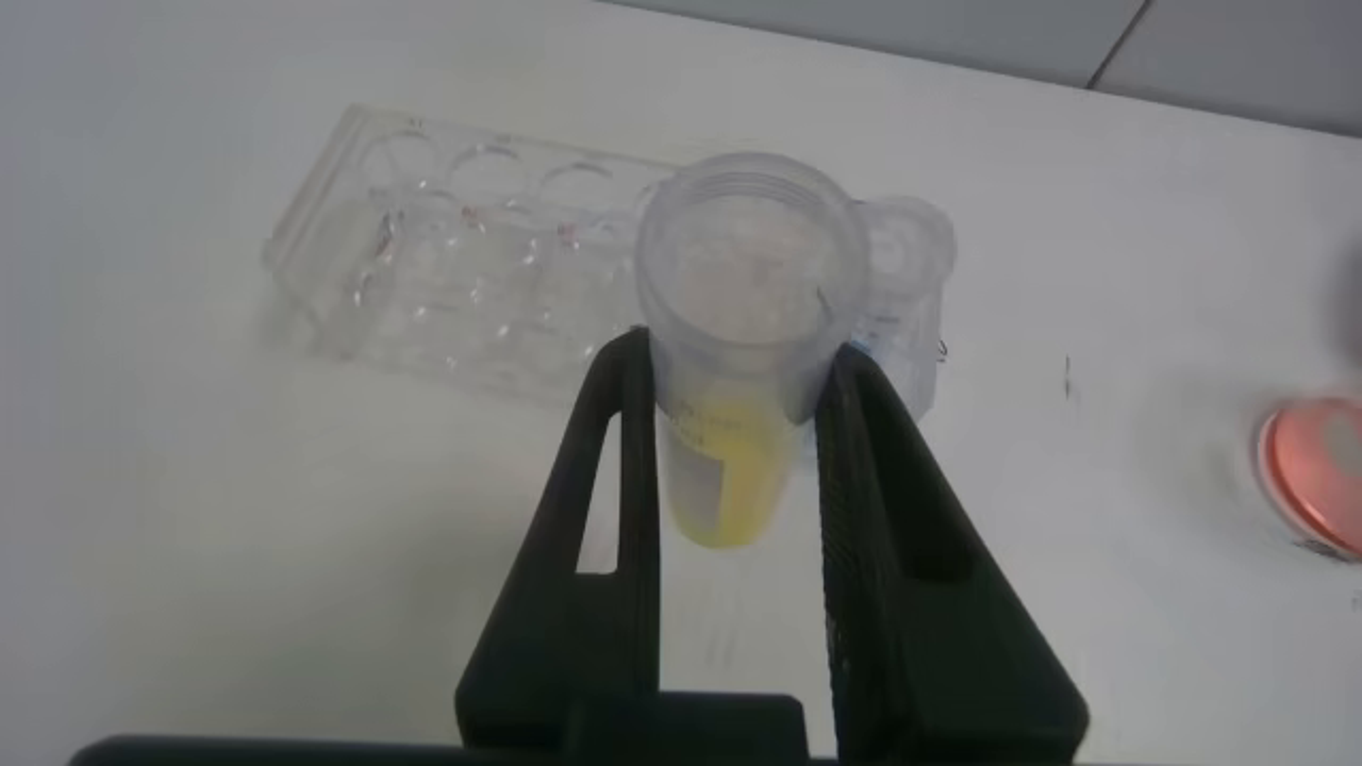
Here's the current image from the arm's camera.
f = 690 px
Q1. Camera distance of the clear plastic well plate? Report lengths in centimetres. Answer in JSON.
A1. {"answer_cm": 32.8}

